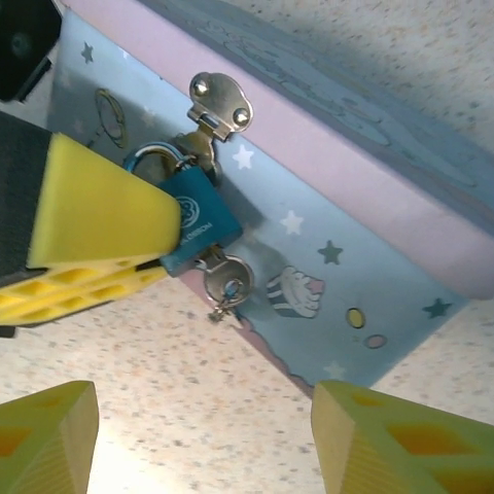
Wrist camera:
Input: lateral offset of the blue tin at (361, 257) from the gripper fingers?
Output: 4.2 centimetres right
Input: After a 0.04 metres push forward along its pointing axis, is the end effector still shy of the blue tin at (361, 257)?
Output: No
